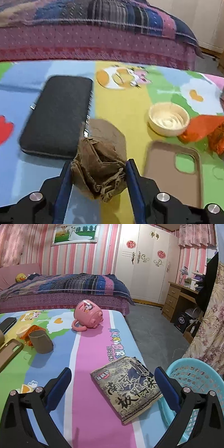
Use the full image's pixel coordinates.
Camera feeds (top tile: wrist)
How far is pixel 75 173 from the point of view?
10.5cm

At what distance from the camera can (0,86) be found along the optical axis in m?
0.273

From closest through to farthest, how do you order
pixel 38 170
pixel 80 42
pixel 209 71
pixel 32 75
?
pixel 38 170, pixel 32 75, pixel 80 42, pixel 209 71

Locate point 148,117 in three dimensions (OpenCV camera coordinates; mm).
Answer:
(56, 8, 262)

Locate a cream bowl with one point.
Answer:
[168, 119]

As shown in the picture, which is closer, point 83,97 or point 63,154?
point 63,154

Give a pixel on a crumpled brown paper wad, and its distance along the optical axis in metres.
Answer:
(99, 171), 0.110 metres

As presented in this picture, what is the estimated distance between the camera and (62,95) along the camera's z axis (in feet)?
0.821

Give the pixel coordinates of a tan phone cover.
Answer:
(177, 185)

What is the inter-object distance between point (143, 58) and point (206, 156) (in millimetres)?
886

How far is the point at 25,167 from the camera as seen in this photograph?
6.82 inches

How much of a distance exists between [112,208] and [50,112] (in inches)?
5.68

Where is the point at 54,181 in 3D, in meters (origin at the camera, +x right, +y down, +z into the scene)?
(-0.030, 0.036, 0.082)

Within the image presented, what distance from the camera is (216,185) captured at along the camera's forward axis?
0.184 m

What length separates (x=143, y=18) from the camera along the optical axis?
900 mm

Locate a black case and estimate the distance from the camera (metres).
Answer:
(57, 118), 0.218 metres

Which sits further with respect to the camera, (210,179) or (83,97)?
(83,97)

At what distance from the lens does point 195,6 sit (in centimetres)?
192.1

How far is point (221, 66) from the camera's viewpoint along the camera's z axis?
1.935 metres

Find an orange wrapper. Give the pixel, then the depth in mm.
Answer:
[208, 130], 212 mm

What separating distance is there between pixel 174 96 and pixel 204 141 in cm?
10.8

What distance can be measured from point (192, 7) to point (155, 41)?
5.656ft
